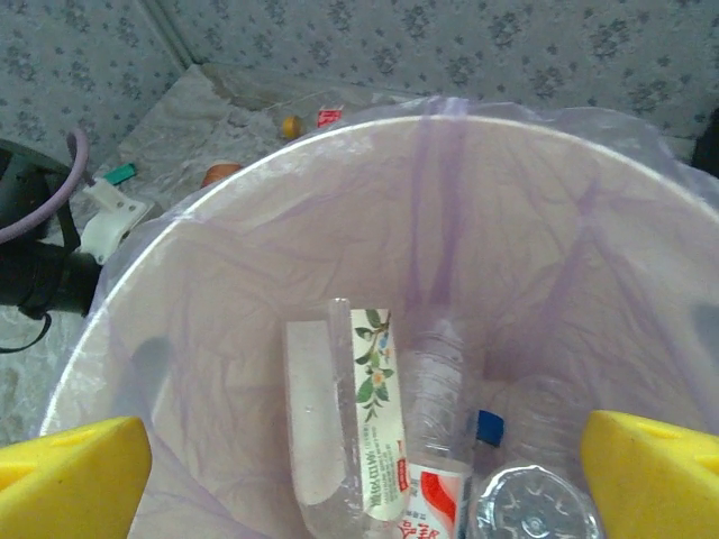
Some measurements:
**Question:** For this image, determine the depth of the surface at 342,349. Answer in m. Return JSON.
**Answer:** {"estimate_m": 0.252}

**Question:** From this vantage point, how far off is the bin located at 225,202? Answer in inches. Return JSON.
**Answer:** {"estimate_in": 8.2}

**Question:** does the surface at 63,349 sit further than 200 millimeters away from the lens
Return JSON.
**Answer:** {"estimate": true}

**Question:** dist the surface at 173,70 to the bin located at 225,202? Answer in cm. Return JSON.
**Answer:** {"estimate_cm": 78.5}

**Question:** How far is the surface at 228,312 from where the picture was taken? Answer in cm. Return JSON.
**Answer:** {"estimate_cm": 25.0}

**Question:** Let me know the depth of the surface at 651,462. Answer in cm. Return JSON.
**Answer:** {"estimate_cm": 7.2}

